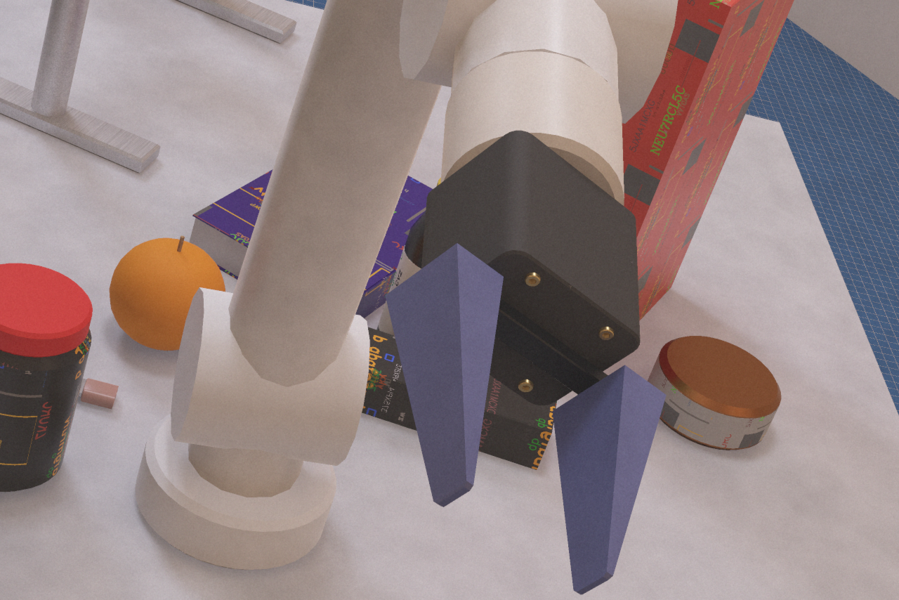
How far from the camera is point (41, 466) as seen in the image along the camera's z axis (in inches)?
40.07

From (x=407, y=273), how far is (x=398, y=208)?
149 millimetres

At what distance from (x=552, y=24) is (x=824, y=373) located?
2.404ft

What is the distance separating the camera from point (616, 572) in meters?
1.119

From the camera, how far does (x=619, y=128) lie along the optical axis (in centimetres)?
68.7

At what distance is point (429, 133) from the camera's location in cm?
149.9

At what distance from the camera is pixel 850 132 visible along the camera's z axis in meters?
3.901

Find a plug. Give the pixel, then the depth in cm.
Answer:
(98, 393), 110.1 cm

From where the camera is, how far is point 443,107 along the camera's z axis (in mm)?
1543

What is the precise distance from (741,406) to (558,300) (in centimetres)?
64.3

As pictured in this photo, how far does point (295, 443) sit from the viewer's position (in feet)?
3.269

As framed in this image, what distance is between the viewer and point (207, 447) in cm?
101.5

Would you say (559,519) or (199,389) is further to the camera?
(559,519)

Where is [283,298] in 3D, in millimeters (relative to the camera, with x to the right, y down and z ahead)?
(-81, -1, 943)

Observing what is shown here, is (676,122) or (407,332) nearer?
(407,332)

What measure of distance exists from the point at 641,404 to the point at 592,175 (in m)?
0.084

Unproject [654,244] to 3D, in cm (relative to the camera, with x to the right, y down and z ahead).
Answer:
(13.4, -3.6, 126.3)

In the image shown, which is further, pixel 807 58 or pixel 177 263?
pixel 807 58
